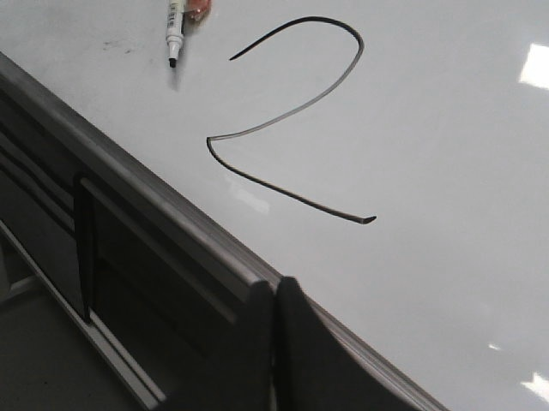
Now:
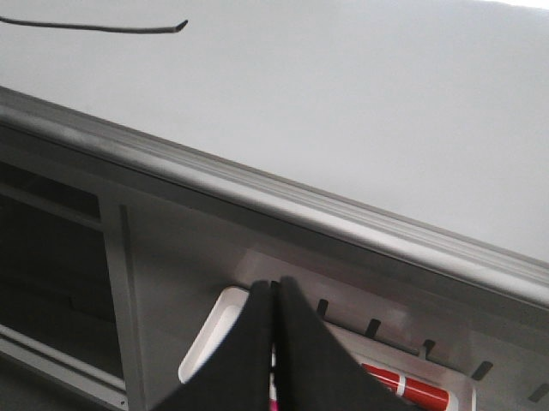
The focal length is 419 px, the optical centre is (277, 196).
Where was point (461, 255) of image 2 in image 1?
out of view
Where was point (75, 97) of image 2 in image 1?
[265, 248]
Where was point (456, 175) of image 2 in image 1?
out of view
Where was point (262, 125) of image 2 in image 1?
[422, 335]
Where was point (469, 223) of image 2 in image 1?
out of view
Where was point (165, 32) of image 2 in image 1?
[354, 220]
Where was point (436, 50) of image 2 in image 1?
out of view
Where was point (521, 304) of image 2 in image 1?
out of view
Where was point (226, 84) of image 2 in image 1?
[398, 284]
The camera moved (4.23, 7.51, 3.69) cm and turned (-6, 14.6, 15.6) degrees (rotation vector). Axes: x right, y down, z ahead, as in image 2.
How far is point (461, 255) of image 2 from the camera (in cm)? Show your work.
Same point in image 1: out of view, so can't triangulate
Depth ≈ 19.9 cm
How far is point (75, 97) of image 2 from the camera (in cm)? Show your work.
Same point in image 1: (265, 248)
Lens distortion: small
Corrected for the turn = (265, 248) rotated by (6, -14.6, -15.6) degrees = (166, 221)
Shift in y = 221 - 97 = 124 px
Pixels from centre = 221 - 196 = 25 px
Depth = (focal length * move down - pixels from centre * move ahead) / shift = (419 * 7.51 - 25 * 3.69) / 124 = (3146.69 - 92.25) / 124 = 3054.44 / 124 = 24.6 cm
